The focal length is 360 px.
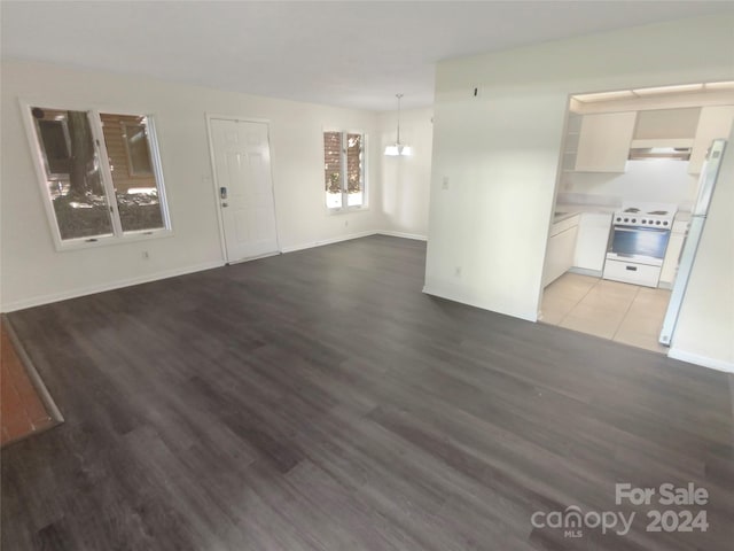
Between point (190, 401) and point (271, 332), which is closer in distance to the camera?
point (190, 401)

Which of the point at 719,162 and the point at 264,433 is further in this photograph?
the point at 719,162

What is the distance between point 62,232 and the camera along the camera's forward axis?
14.2ft

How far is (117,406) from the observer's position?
251cm

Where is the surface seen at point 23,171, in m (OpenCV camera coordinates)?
(-3.75, -1.13, 3.90)

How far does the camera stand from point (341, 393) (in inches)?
104

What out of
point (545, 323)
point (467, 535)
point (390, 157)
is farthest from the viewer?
point (390, 157)

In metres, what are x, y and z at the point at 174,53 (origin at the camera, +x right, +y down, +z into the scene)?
(-1.89, -2.18, 3.51)

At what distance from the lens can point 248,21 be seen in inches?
106

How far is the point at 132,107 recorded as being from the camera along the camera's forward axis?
453 cm

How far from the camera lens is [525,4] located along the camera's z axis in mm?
2391

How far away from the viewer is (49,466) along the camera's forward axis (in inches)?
79.2

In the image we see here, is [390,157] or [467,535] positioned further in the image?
[390,157]

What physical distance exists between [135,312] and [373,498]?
11.6 feet

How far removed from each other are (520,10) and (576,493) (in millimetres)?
3043

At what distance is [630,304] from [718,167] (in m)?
1.93

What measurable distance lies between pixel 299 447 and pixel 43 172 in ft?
14.2

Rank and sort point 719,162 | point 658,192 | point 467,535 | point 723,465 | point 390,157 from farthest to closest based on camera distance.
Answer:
point 390,157, point 658,192, point 719,162, point 723,465, point 467,535

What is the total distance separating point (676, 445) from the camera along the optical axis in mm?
2158

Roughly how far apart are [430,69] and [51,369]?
15.5 feet

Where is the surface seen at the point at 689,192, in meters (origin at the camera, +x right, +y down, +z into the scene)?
(4.17, -1.07, 4.61)

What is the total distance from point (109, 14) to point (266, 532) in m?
3.48

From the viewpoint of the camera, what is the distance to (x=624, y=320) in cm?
382
